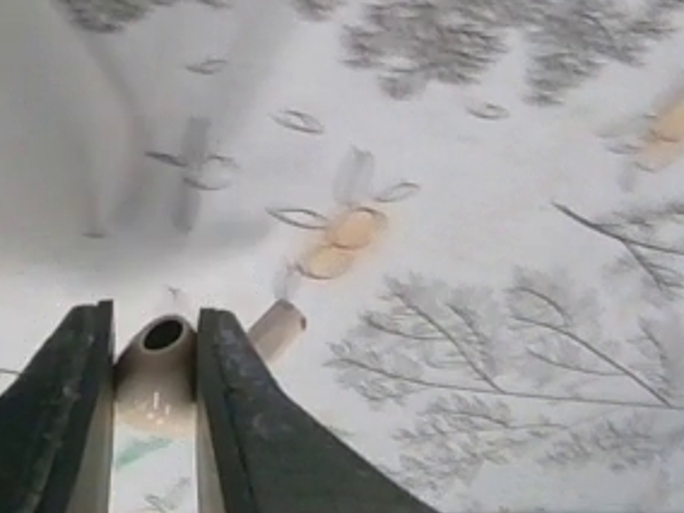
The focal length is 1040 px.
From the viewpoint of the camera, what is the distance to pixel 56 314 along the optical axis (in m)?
0.16

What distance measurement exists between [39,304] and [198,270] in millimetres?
26

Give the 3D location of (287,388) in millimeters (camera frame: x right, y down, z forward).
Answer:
(-11, 25, 202)

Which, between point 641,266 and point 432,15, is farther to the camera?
point 641,266

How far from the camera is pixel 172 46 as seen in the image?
0.14 m

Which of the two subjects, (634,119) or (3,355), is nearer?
(3,355)

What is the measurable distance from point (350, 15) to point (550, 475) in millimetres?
161

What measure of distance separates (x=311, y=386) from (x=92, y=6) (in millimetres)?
100

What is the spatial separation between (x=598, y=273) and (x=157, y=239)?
9.6 centimetres

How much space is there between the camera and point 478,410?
0.23 m

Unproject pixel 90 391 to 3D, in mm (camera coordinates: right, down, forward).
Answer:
(-26, 14, 103)

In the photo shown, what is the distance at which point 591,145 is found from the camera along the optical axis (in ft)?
0.61

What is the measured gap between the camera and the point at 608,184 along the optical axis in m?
0.20

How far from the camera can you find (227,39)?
0.14m

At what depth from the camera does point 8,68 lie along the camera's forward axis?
0.13 meters

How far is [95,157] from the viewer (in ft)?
0.47

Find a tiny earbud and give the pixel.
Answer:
[160, 355]

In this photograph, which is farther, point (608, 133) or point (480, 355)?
point (480, 355)
